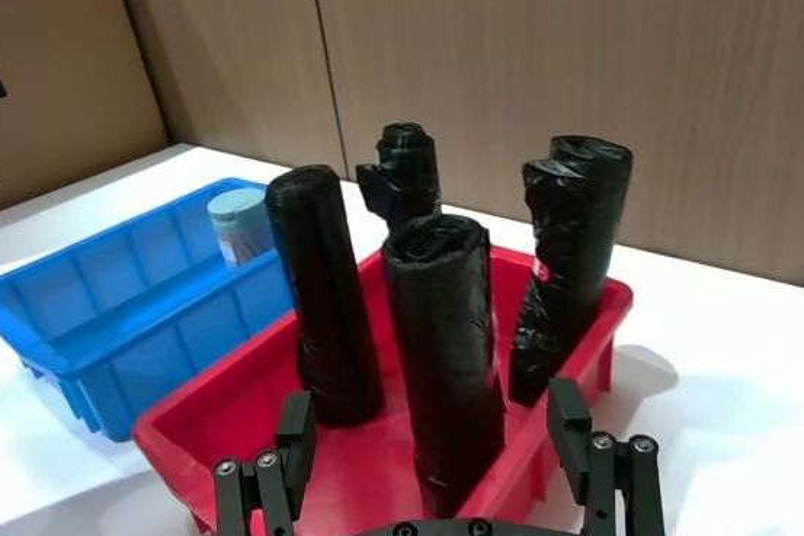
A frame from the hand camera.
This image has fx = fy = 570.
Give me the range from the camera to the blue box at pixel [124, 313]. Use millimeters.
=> 503
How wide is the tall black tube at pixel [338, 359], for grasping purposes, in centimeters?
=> 3.8
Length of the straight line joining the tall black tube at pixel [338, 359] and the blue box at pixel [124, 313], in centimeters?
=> 27.2
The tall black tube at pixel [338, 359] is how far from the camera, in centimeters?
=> 33.5
